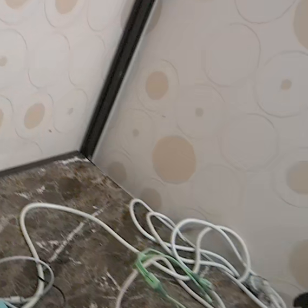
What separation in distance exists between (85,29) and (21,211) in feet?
1.190

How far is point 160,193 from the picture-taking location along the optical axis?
2.948 ft

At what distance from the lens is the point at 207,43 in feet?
2.616

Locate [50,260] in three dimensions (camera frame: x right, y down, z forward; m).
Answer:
(-0.171, 0.165, 0.569)

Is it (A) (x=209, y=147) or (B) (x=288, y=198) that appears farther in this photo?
(A) (x=209, y=147)

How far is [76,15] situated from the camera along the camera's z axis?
70.3cm

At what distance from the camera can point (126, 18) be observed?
32.88 inches

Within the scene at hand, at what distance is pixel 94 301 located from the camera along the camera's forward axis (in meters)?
0.545

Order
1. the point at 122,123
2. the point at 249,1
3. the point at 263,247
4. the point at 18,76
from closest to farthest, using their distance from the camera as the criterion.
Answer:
the point at 18,76, the point at 249,1, the point at 263,247, the point at 122,123

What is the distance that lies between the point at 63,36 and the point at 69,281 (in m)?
0.431

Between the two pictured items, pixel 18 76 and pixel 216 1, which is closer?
pixel 18 76

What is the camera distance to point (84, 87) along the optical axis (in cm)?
84.0

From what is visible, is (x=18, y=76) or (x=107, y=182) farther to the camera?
(x=107, y=182)

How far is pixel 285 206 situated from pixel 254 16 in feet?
1.081

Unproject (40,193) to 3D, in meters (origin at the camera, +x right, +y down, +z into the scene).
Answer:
(-0.228, 0.074, 0.702)

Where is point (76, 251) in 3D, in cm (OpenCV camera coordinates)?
(-13.6, 16.0, 61.3)

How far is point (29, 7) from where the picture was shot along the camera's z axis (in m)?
0.603

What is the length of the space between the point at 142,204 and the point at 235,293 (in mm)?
251

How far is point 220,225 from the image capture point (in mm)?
838

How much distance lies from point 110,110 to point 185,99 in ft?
0.622

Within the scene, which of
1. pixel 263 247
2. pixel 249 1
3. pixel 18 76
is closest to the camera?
pixel 18 76

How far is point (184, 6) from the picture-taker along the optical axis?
0.808 m

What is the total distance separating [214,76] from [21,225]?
46.7 cm
